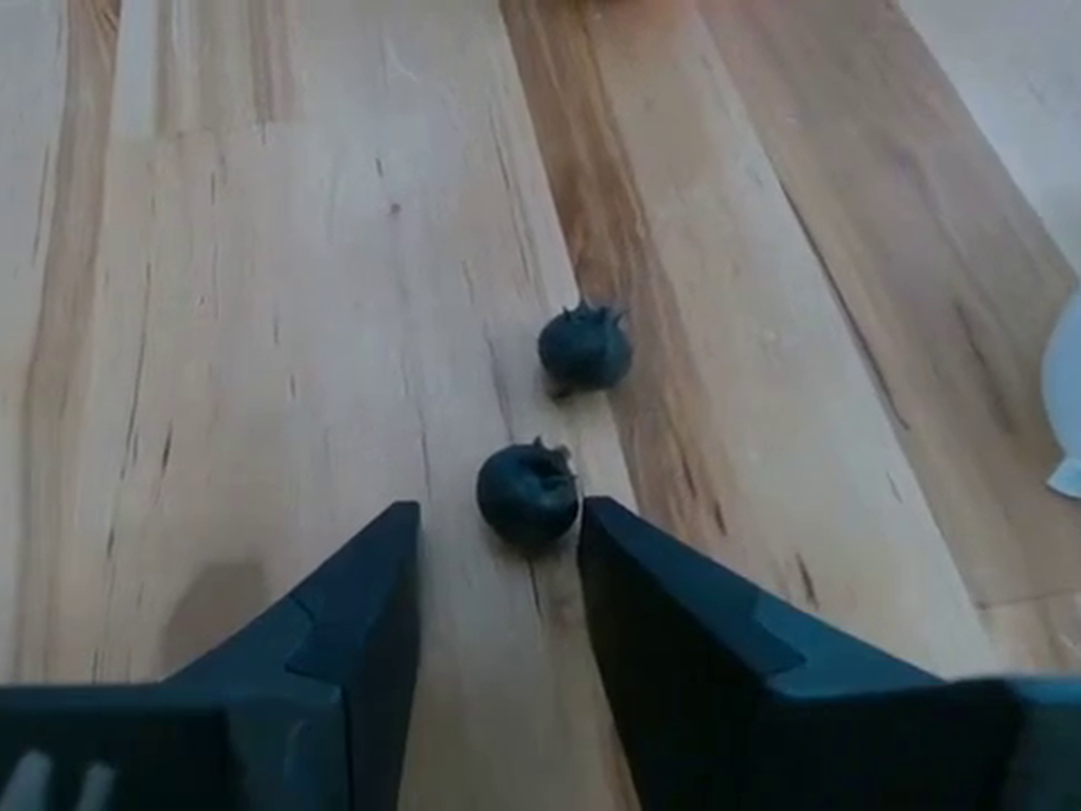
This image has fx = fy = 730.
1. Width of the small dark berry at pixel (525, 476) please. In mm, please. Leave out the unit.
14
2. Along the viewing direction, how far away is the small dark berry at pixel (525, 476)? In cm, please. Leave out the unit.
10.4
